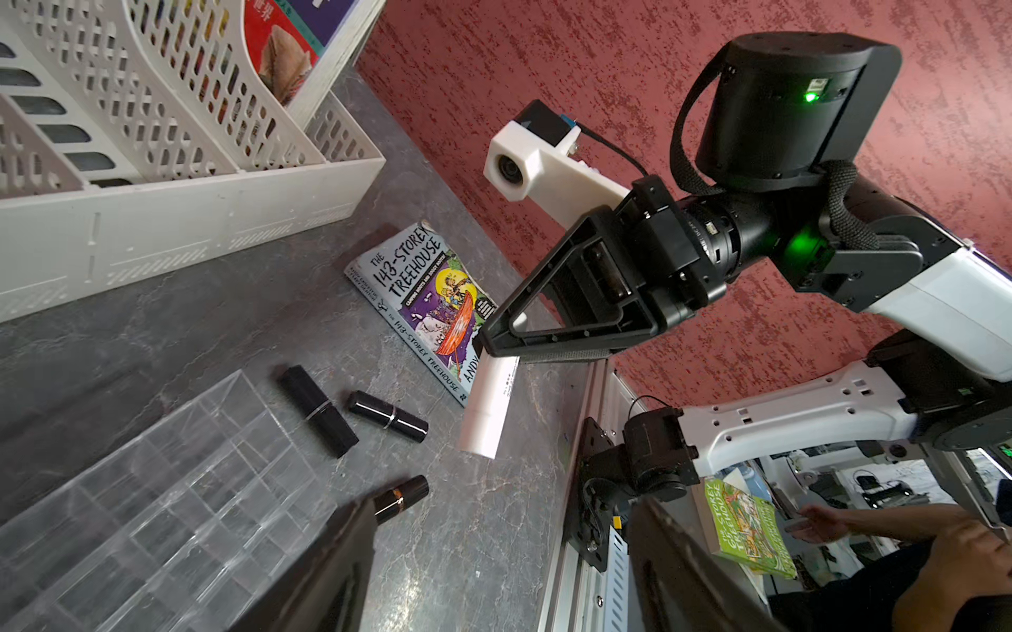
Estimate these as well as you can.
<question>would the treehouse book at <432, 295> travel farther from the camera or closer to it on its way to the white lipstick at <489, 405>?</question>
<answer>Closer</answer>
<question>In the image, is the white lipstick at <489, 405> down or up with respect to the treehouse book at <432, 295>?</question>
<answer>Down</answer>
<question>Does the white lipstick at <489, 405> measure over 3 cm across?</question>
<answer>Nope</answer>
